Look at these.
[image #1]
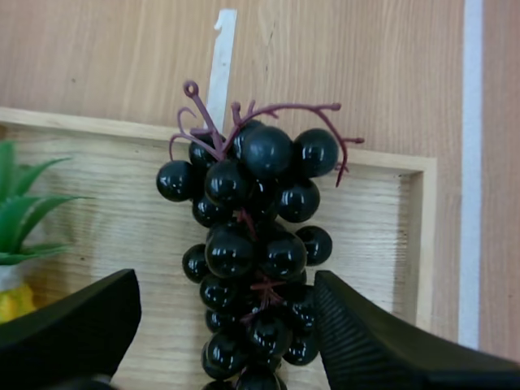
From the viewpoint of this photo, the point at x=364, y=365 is 7 cm away.
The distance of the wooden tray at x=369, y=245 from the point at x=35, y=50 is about 24 cm.
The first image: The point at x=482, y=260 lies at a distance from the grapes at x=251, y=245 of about 15 cm.
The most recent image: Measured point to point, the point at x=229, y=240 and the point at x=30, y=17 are 21 cm apart.
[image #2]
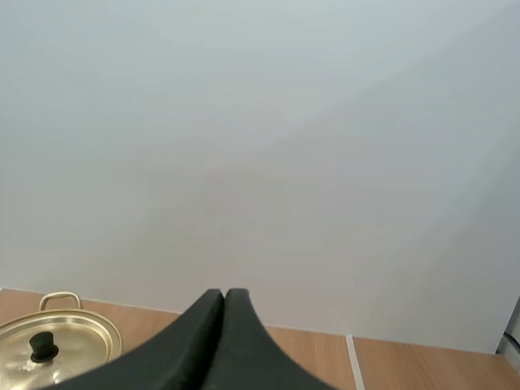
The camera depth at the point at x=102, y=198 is 56 cm.
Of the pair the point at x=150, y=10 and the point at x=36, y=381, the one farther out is the point at x=150, y=10.
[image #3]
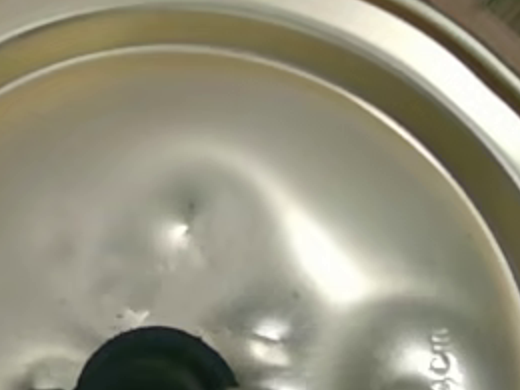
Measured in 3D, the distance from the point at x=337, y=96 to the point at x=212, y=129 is 2 cm.
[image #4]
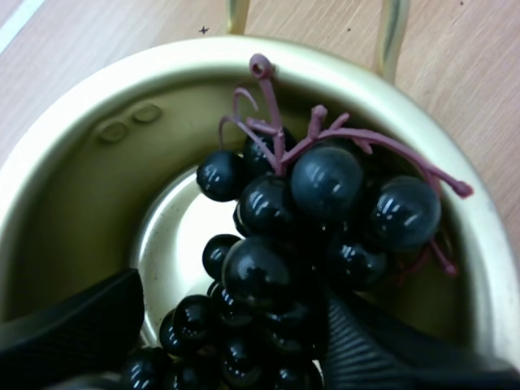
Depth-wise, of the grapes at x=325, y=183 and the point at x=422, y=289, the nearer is the grapes at x=325, y=183.
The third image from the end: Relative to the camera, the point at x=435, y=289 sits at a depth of 56 cm.
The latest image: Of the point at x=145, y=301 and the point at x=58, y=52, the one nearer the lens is the point at x=145, y=301.
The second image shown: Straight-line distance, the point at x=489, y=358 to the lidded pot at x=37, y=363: 66 cm.
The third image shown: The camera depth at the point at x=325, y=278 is 14 cm.
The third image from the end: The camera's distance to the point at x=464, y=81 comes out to 46 cm.
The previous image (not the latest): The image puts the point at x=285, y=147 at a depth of 14 cm.
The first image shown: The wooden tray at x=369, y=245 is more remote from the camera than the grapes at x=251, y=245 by 6 cm.
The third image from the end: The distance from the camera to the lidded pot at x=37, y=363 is 40 cm.
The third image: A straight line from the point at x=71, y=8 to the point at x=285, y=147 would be 5 cm long.
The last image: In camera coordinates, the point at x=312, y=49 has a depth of 9 cm.
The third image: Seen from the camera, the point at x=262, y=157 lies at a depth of 14 cm.
